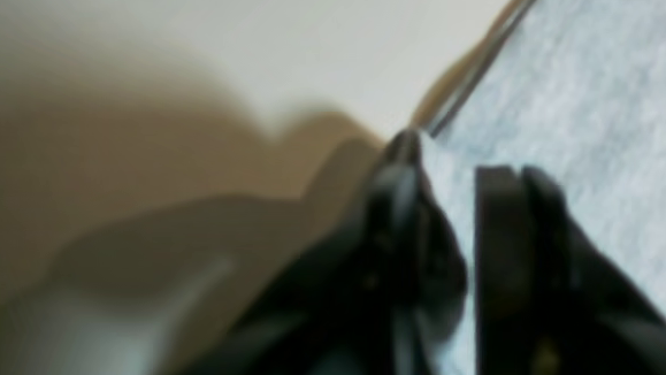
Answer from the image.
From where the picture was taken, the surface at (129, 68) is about 0.145 meters away.
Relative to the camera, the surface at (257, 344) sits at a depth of 0.077 meters.
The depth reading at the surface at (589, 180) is 0.175 meters.
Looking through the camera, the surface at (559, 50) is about 0.181 meters away.
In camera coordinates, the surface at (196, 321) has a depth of 0.138 meters.
